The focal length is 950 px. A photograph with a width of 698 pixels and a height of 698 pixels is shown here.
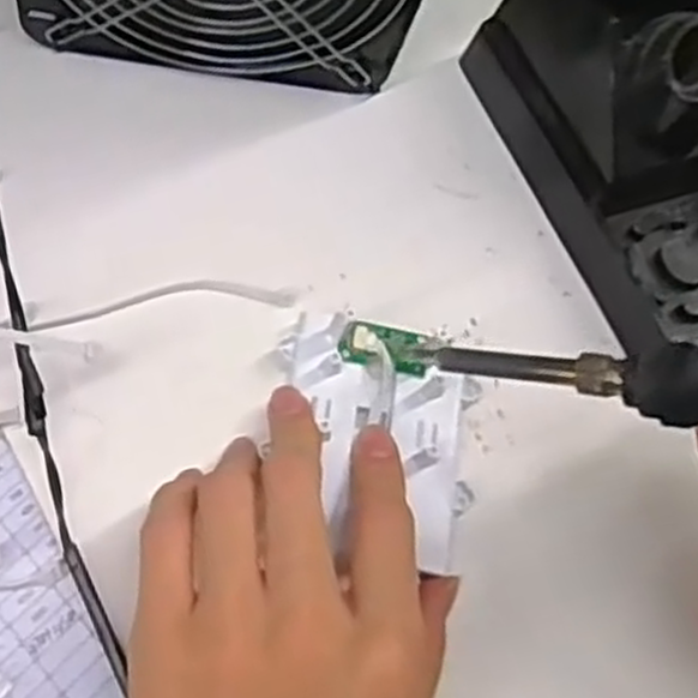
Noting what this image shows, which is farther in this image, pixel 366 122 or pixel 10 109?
pixel 366 122

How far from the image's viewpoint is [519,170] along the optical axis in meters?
0.391

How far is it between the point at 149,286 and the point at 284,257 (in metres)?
0.054

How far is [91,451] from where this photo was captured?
0.307 m

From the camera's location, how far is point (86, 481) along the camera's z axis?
30.2 centimetres

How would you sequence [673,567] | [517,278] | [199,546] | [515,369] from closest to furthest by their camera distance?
[199,546]
[515,369]
[673,567]
[517,278]

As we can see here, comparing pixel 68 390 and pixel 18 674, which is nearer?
pixel 18 674

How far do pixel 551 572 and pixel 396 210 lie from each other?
14.3 centimetres

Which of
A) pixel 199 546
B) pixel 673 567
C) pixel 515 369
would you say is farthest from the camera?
pixel 673 567

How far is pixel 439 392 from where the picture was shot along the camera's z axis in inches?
13.11

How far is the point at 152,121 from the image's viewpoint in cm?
37.9

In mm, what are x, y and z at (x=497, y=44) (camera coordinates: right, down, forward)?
(59, -124, 388)

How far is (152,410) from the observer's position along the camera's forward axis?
32.0 centimetres

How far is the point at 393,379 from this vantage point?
334 millimetres

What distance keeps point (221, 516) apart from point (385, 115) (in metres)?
0.198

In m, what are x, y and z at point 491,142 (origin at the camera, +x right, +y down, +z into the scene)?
(0.057, -0.085, 0.396)

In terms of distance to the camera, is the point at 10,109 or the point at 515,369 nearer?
the point at 515,369

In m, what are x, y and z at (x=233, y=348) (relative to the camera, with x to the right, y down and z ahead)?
(-0.042, 0.000, 0.335)

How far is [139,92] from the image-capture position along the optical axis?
0.381 m

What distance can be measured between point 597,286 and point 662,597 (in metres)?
0.110

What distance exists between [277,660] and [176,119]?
0.744 feet

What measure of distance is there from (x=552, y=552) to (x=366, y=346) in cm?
9.0

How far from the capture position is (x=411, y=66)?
40.6 centimetres
